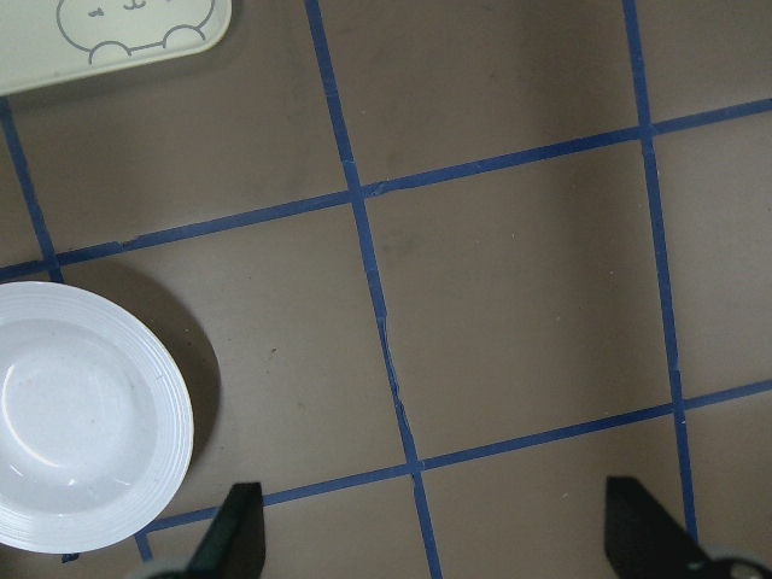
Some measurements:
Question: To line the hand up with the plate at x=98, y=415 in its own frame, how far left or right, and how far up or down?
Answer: left: 25.0 cm and down: 7.8 cm

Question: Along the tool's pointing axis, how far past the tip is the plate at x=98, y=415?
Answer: 29.0 cm

